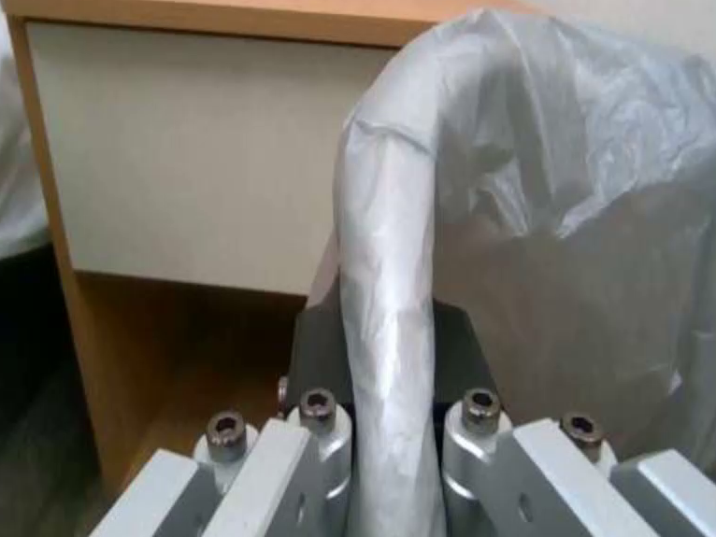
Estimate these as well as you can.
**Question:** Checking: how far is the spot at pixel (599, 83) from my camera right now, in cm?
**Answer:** 11.5 cm

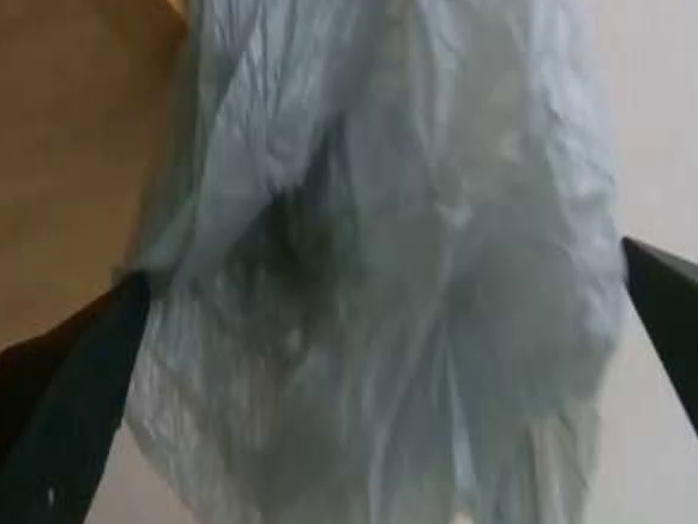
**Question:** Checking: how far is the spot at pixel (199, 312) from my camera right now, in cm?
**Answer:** 12.3 cm

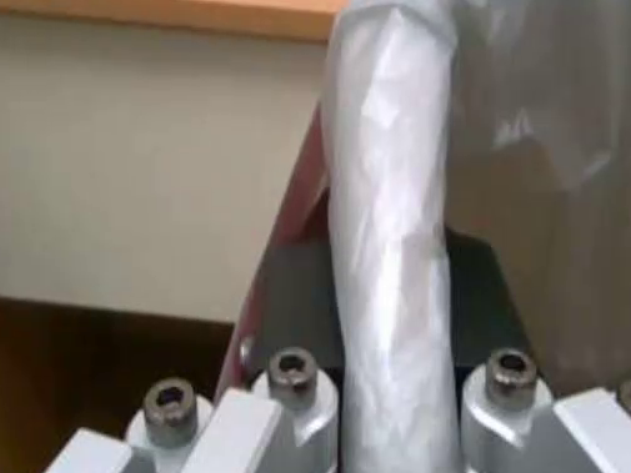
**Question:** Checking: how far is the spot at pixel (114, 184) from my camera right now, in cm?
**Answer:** 38.1 cm

